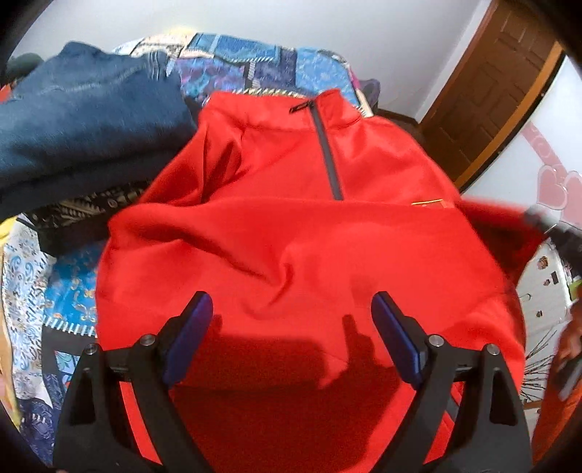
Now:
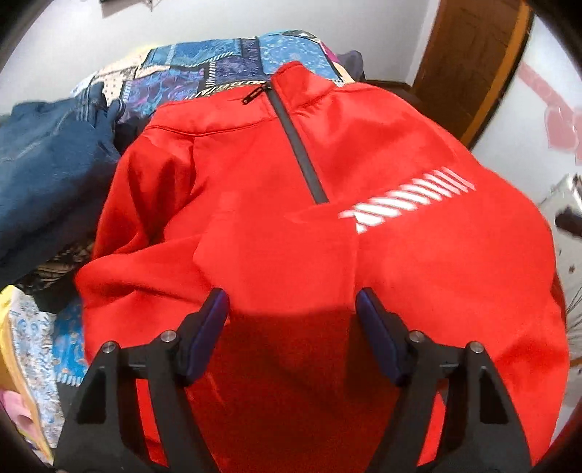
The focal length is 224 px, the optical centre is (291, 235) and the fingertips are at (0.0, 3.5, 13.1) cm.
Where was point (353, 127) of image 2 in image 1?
[372, 153]
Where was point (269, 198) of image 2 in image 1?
[300, 194]
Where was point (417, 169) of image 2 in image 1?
[415, 196]
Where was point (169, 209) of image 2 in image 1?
[217, 182]
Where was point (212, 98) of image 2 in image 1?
[264, 99]
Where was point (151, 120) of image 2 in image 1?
[206, 102]
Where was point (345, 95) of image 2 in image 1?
[369, 126]
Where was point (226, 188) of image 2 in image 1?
[266, 177]
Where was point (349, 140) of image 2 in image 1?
[368, 162]
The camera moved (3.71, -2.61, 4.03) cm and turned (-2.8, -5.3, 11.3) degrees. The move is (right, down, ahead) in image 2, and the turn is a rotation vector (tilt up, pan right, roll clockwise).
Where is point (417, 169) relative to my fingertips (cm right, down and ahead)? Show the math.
In image 1: (415, 196)
Lens distortion: noticeable, but triangulation still works here
With the camera's turn undone = (415, 196) rotated by (2.8, 5.3, -11.3) degrees = (433, 155)
Disparity in x = 433 − 417 = 16 px
Pixels from centre = 433 − 291 = 142 px
Depth = (focal length × move right − pixels from centre × move ahead) ÷ disparity = (224 × 3.71 − 142 × 4.03) ÷ 16 = (831.04 − 572.26) ÷ 16 = 258.78 ÷ 16 = 16.2 cm
Right of the camera ≈ 10.6 cm
Down from the camera ≈ -5.6 cm
Offset = (right, down, depth) − fingertips = (10.6, -5.6, 16.2) − (0.0, 3.5, 13.1) = (10.6, -9.1, 3.1) cm
Would closing now pinch that exact spot? no
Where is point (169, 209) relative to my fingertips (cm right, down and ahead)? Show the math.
In image 1: (217, 182)
Lens distortion: too large to triangulate
Depth by eye ≈ 15.4 cm
Right of the camera ≈ -9.5 cm
Down from the camera ≈ -2.0 cm
Offset = (right, down, depth) − fingertips = (-9.5, -2.0, 15.4) − (0.0, 3.5, 13.1) = (-9.5, -5.5, 2.3) cm
Would closing now pinch that exact spot? no
